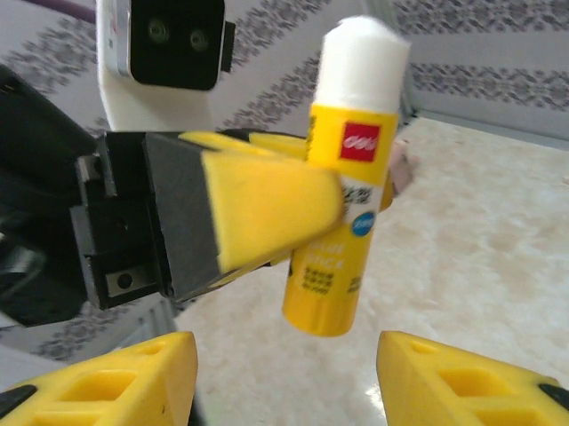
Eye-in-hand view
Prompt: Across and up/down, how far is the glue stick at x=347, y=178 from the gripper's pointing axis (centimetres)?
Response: Go 1.7cm to the right and 4.0cm up.

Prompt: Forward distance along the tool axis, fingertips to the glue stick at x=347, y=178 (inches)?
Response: Estimated 0.9in.

